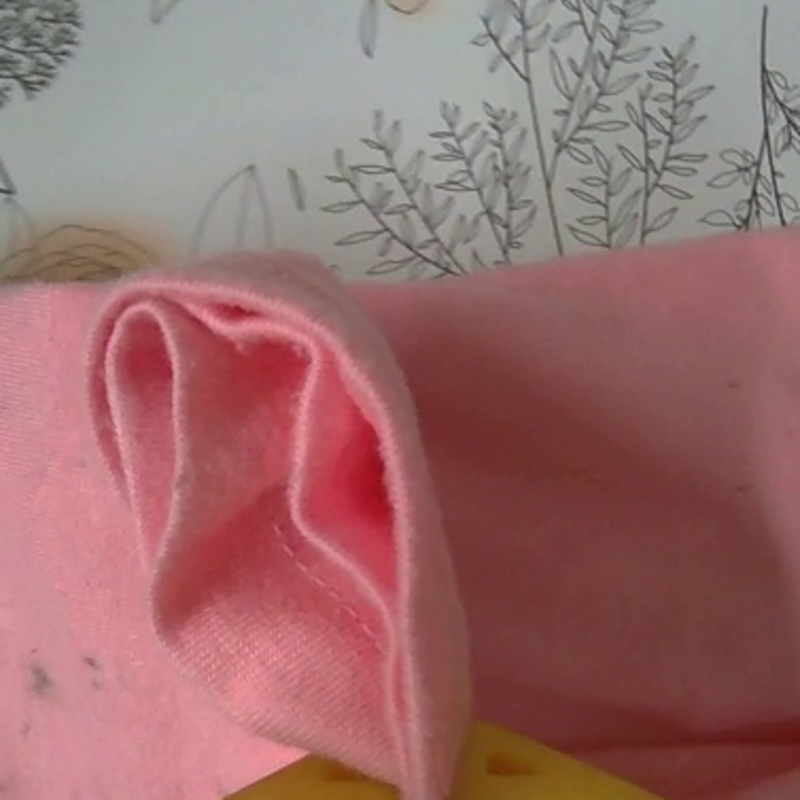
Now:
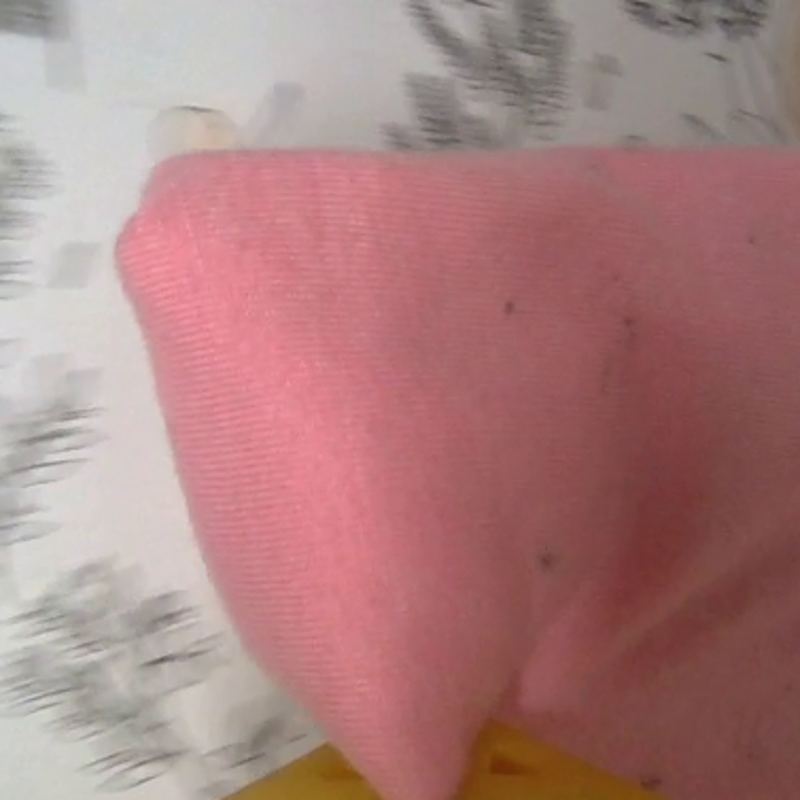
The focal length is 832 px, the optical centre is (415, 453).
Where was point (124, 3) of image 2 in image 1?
out of view
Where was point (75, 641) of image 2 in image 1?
out of view
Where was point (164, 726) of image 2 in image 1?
out of view
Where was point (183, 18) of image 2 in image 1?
out of view
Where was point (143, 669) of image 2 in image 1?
out of view
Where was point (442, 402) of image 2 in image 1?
out of view
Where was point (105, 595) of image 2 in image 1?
out of view
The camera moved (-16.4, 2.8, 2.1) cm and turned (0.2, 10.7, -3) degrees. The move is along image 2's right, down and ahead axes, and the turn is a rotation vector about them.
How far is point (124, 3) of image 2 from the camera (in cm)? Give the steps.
Same point in image 1: out of view, so can't triangulate
Depth by eye ≈ 9.9 cm
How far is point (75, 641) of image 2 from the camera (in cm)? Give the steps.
Same point in image 1: out of view, so can't triangulate
Depth by eye ≈ 10.4 cm
